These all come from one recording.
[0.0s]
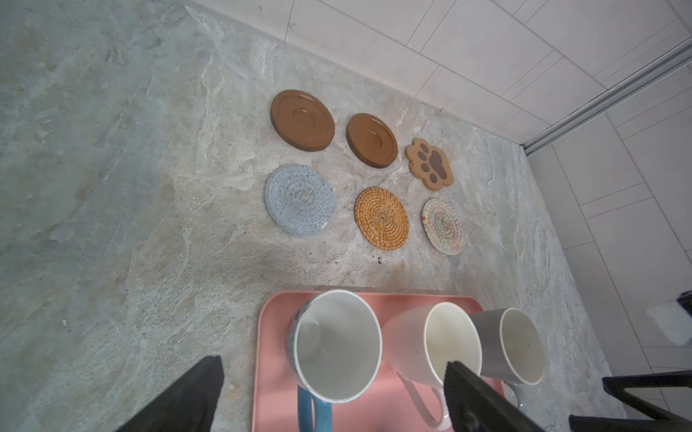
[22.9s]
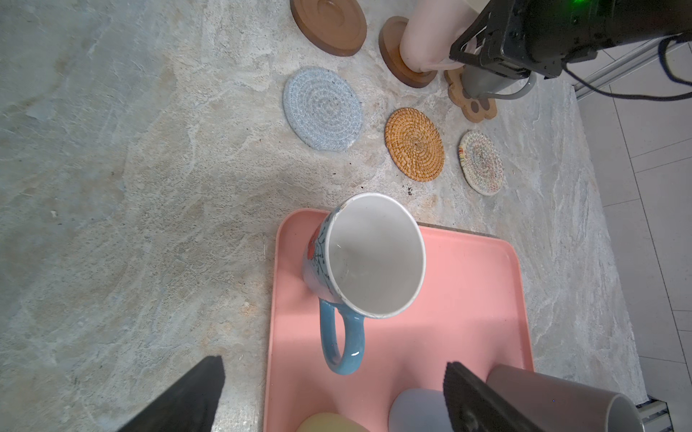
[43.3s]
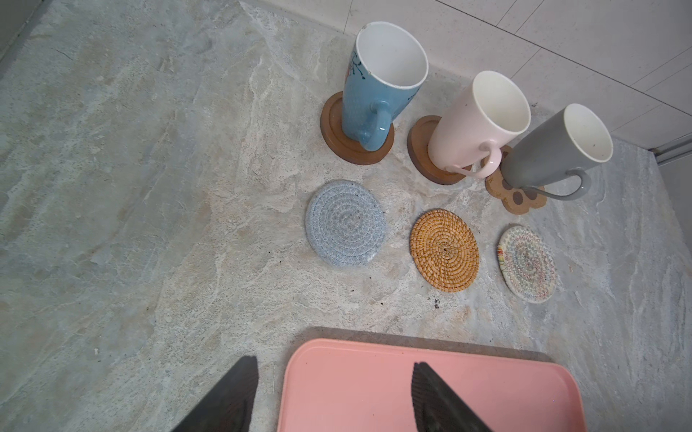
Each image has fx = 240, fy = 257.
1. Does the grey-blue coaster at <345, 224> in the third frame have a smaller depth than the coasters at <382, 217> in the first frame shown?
Yes.
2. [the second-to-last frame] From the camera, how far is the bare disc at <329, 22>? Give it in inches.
Approx. 12.9 inches.
